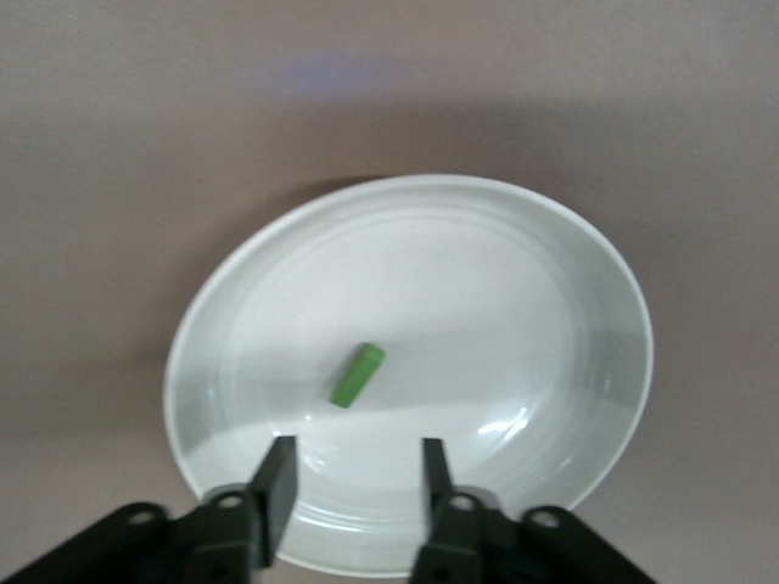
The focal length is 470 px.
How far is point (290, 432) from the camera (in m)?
0.213
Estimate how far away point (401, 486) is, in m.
0.237
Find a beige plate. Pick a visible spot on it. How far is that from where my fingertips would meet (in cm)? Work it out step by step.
Where the fingertips would meet: at (361, 465), depth ~ 16.4 cm
Beige plate: at (487, 305), depth ~ 20.0 cm
Ahead = object depth - fingertip depth = 20.0 - 16.4 = 3.6 cm
Right of the fingertips ~ 5.1 cm
Down from the fingertips ~ -5.5 cm
Distance = sqrt(ahead**2 + right**2 + down**2) = sqrt(3.6**2 + 5.1**2 + (-5.5)**2) = 8.3 cm
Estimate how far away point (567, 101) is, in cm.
17.4
